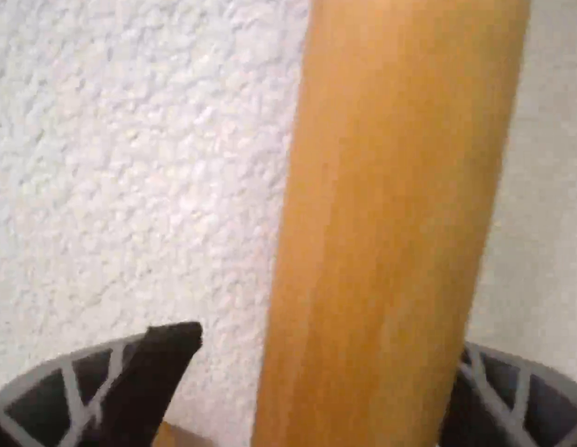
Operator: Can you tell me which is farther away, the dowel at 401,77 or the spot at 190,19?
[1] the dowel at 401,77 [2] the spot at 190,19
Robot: [2] the spot at 190,19
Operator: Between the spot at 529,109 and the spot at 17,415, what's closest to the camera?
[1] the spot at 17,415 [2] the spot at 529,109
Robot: [1] the spot at 17,415
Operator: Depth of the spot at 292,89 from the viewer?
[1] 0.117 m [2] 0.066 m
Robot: [1] 0.117 m
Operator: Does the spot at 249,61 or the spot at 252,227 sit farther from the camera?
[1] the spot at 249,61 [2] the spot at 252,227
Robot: [2] the spot at 252,227
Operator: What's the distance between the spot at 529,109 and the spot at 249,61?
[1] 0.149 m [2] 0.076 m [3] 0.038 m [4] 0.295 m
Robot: [2] 0.076 m
